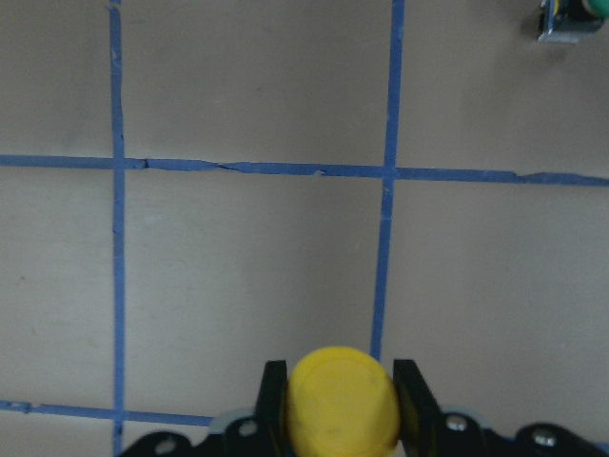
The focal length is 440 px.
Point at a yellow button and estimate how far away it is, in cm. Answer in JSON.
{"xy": [343, 414], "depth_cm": 13.2}
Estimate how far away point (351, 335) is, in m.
0.401
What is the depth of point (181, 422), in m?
0.423
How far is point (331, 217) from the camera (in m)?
0.388
